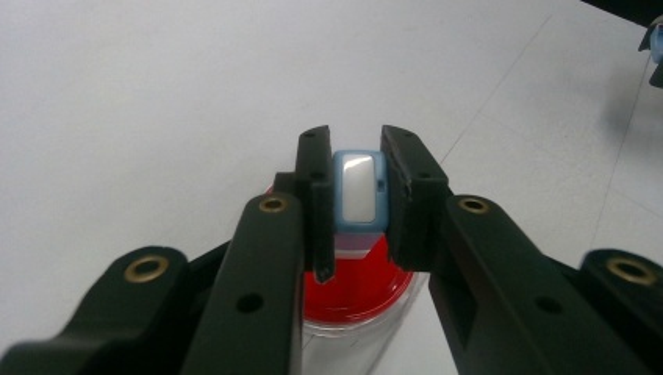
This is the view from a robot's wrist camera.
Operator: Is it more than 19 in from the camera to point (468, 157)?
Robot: no
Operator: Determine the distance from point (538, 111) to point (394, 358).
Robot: around 8.0 in
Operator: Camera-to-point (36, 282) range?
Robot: around 5.3 in
